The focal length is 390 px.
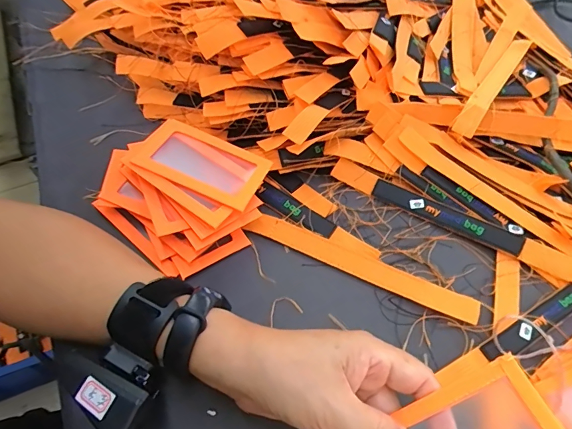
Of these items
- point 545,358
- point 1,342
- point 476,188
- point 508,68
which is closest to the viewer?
point 545,358

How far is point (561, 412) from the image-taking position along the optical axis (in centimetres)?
27.6

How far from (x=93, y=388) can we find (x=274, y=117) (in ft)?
0.856

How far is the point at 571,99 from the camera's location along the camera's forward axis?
41.9cm

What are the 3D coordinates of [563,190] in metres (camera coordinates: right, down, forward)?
(0.269, -0.024, 0.380)

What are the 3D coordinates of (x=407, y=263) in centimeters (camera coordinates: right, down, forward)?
(10.6, 4.3, 34.0)

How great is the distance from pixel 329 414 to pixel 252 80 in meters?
0.281

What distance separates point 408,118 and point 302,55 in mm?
119

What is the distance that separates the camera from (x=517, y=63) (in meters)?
0.438

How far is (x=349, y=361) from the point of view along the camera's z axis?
0.229 m

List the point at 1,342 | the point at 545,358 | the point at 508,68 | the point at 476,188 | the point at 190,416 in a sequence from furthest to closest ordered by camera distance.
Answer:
the point at 1,342, the point at 508,68, the point at 476,188, the point at 545,358, the point at 190,416

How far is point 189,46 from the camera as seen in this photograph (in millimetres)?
373

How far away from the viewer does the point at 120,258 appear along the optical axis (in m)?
0.268

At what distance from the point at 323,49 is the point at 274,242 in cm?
18.3

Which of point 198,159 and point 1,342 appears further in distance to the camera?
point 1,342

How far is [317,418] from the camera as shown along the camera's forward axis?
21.2 cm

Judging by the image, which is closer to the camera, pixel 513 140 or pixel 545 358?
pixel 545 358

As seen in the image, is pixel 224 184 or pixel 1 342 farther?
pixel 1 342

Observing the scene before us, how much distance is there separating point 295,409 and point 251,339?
46 mm

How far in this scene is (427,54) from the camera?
0.438 metres

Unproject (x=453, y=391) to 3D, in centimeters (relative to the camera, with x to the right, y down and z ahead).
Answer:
(9.8, 10.3, 22.8)

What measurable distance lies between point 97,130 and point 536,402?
0.416 m

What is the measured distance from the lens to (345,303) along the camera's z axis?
31.7 centimetres
